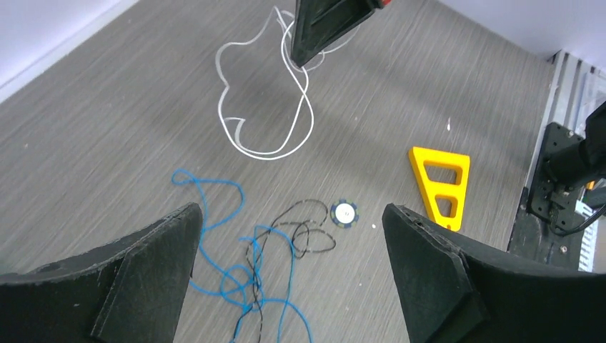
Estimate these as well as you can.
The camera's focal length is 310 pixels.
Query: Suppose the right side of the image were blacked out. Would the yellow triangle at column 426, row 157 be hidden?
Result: Yes.
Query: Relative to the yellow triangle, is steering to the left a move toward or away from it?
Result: Away from.
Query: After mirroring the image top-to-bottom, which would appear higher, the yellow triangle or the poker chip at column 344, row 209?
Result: The poker chip.
